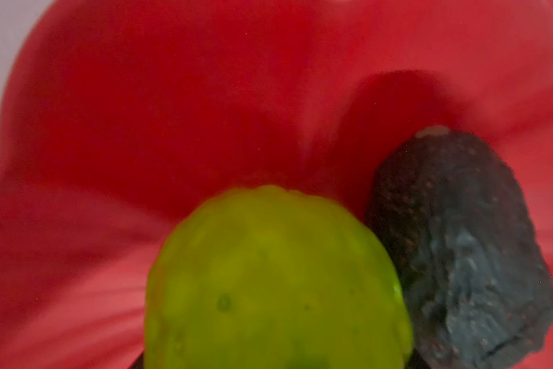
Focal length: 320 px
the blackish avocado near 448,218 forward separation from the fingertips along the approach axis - 2 centimeters
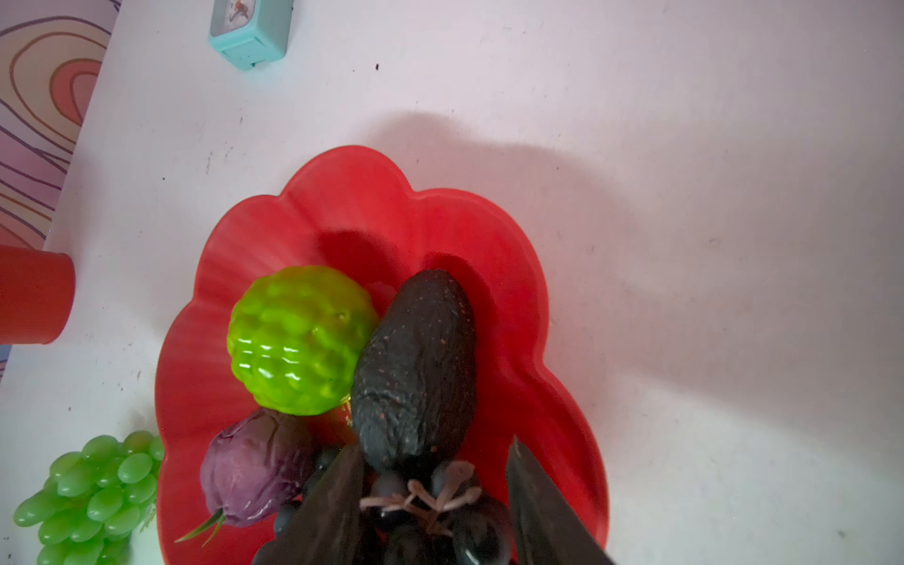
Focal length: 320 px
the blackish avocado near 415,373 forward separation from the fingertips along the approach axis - 4 centimeters
